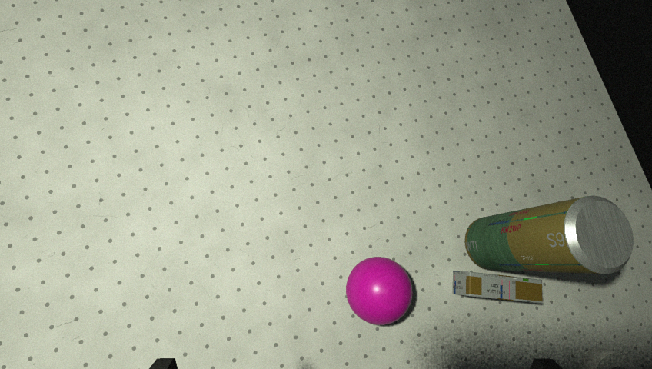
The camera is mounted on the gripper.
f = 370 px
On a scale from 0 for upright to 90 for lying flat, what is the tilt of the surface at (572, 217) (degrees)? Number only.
46
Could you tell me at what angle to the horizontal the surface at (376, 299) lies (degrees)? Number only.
24
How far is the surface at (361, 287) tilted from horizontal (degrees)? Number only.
48
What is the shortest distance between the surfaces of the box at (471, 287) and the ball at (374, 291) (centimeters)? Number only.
5.5
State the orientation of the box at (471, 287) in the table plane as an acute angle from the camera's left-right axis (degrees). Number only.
6
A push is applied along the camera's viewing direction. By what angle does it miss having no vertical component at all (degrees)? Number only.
74
